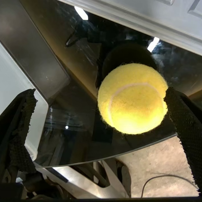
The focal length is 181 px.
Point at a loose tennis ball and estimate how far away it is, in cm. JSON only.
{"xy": [132, 97], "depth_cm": 14.5}
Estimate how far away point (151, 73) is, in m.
0.152
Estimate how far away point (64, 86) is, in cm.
21.6
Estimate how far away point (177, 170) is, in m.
0.851
